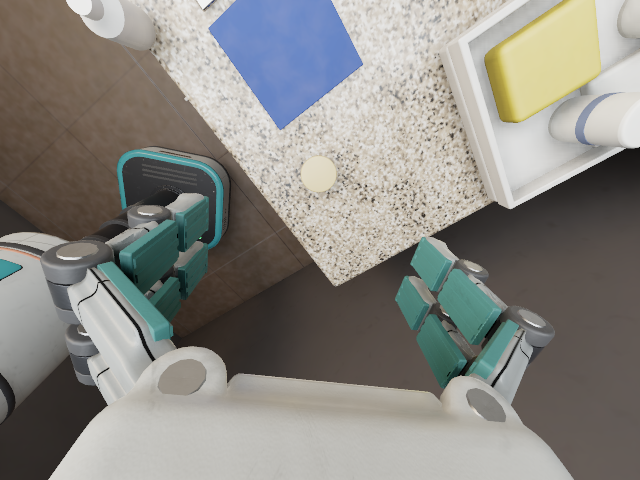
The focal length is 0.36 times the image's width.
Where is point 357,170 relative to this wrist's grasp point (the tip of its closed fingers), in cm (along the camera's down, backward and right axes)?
(-14.8, -35.4, 8.0)

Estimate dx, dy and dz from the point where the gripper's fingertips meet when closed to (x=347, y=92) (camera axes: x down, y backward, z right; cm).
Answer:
(-26.9, -29.3, 5.3)

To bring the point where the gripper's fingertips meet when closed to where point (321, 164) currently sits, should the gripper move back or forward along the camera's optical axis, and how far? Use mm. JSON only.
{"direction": "forward", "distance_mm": 333}

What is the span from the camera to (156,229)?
91 millimetres

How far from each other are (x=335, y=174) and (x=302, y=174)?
65mm

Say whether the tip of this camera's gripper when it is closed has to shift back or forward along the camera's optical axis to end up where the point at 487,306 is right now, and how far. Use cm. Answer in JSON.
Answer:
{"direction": "back", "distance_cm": 5.4}

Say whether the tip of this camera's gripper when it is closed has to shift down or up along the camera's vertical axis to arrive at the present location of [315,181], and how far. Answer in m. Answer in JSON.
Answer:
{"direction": "up", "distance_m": 0.125}

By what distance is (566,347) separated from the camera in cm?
57.3

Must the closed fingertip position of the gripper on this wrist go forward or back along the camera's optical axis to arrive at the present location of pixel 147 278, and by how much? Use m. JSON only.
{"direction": "back", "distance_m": 0.062}

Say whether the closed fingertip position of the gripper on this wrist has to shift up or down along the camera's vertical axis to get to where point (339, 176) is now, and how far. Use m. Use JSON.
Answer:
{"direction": "up", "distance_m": 0.137}

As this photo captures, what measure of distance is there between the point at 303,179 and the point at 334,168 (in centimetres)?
6.4

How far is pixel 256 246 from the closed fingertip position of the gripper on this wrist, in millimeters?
1439

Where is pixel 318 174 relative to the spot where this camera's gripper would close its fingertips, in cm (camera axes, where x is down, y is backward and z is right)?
(-13.7, -34.2, 0.1)

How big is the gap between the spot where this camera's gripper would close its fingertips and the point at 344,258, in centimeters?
45.2

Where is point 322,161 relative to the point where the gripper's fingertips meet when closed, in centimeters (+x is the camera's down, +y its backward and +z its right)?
(-15.9, -33.1, 0.9)

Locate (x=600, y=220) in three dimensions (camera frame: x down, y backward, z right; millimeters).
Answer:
(-59, -755, 849)

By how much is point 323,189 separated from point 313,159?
2.43 inches

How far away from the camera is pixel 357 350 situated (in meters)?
0.89

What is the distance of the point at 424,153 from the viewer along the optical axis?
49.4 cm

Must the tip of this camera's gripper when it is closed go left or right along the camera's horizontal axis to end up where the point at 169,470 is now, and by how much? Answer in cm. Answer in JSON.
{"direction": "left", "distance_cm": 1.6}
